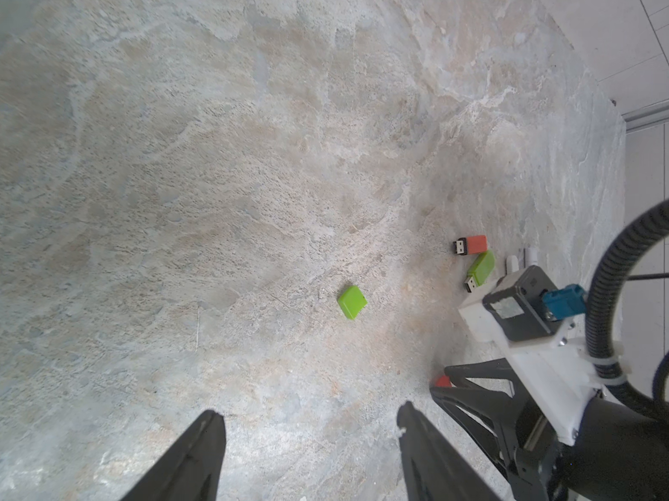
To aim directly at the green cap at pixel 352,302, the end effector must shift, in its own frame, down.
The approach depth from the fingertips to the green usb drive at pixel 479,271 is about 0.19 m.
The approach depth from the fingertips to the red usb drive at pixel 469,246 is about 0.20 m.
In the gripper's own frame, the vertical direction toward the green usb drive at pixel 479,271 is down.
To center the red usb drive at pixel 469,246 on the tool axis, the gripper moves 0.16 m right and 0.03 m down.
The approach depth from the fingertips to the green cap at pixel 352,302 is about 0.11 m.
